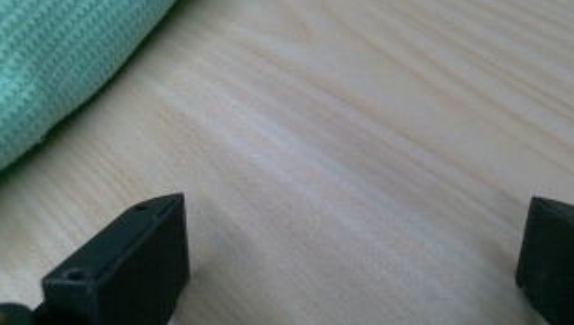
Determine the distance from the surface at (15, 264) to the surface at (456, 298). Answer: 4.4 inches
Say how much deeper the surface at (106, 60) sits than the surface at (15, 264). Answer: 1.0 inches
Tell me the distance from the viewpoint to the surface at (17, 100). Answer: 4.6 inches
How long would a straight line from the surface at (17, 100) to the surface at (80, 187) be? Answer: 1.1 inches
What is the distance between the camera and the surface at (456, 298)? Answer: 3.7 inches
Straight-line distance, the surface at (106, 60) to the surface at (11, 95)? Answer: 1.1 inches
camera to the surface at (80, 187) distance pls Answer: 4.6 inches
What's the camera depth reading for the surface at (143, 6)? Answer: 5.3 inches
